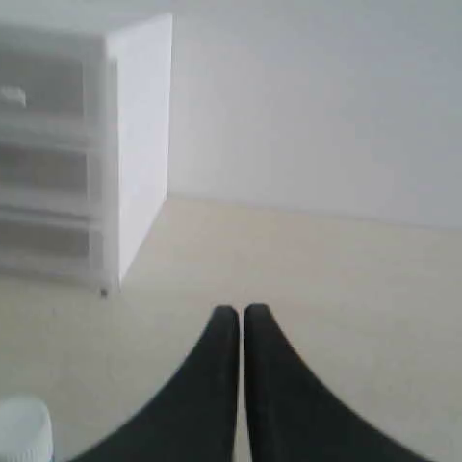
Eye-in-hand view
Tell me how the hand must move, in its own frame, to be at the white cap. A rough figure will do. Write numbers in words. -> Left by twelve centimetres; down by thirteen centimetres; forward by ten centimetres.
